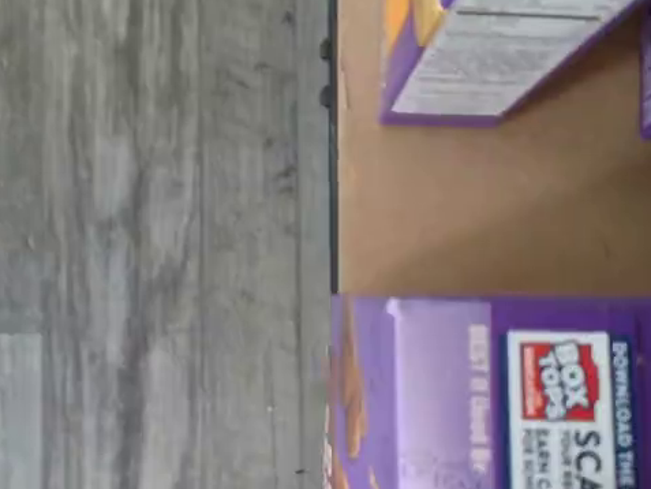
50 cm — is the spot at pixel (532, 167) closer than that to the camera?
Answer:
Yes.
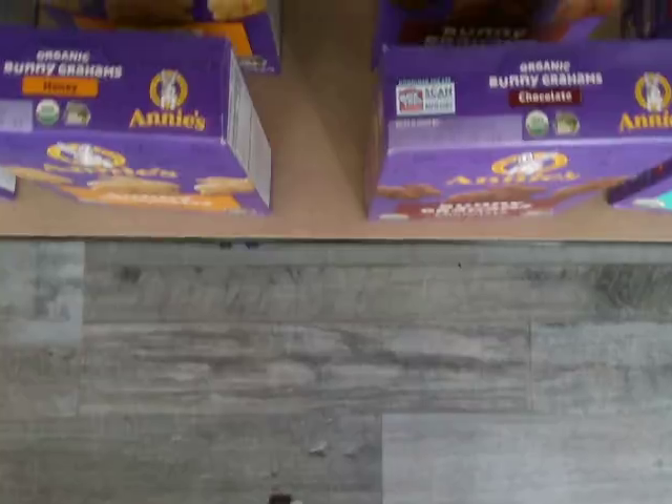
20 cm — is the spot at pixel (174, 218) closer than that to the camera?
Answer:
No.
